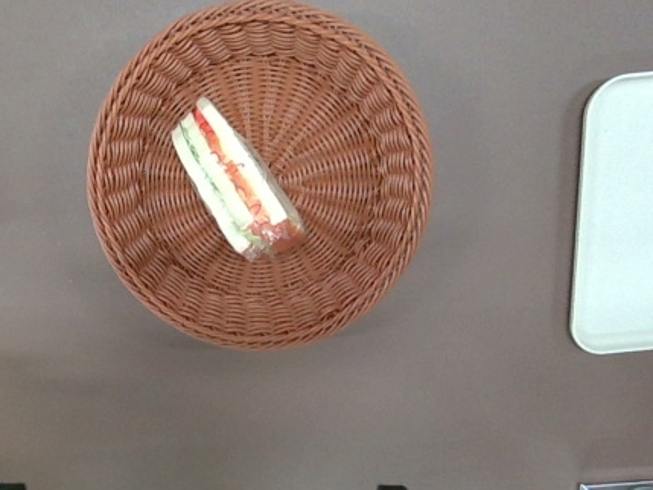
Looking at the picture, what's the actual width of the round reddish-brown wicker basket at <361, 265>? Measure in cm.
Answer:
roughly 29.3 cm
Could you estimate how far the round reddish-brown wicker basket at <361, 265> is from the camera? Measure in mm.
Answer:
roughly 548 mm
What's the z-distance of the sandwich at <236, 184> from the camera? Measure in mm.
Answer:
roughly 454 mm
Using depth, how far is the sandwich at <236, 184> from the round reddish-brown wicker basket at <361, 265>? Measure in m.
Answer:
roughly 0.158 m
